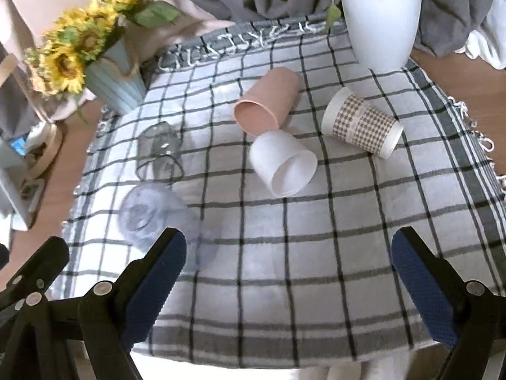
Q: At what distance from the camera does the checked cloth near column 300, row 284 appear?
A: About 28.0 centimetres
Q: check: width of the checked paper cup near column 350, row 119 < 3.3 centimetres?
A: No
Q: Is the breadth of the white cup near column 280, row 159 smaller than 6.3 centimetres?
A: No
Q: Does the width of the pink cup near column 262, row 101 exceed 4 centimetres?
A: Yes
Q: From the image, estimate how long the pink cup near column 262, row 101 really is.
A: About 12.2 centimetres
Q: Check the length of the checked paper cup near column 350, row 119.
A: About 9.8 centimetres
